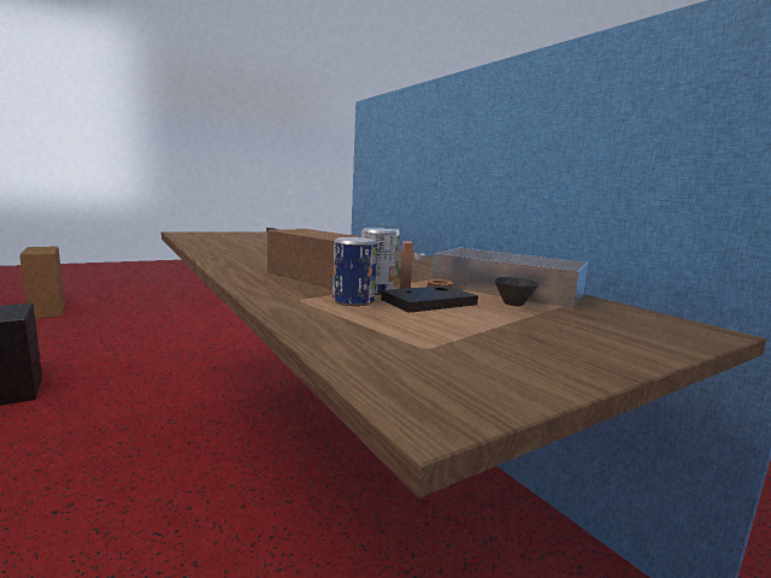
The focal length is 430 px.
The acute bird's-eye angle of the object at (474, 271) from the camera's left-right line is 31 deg.
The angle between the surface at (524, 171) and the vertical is 0 deg.
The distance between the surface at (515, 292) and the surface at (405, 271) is 20.9 cm.
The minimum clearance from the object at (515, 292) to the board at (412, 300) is 4.3 cm.
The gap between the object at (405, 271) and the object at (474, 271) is 8.3 cm.
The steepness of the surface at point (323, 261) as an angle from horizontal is 90 deg.
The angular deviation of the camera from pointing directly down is 77 deg.
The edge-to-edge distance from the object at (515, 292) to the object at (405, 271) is 15.7 cm.
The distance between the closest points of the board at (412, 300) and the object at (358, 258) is 1.6 cm.
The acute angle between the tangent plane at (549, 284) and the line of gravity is 0 deg.
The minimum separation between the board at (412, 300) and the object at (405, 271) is 3.1 cm.
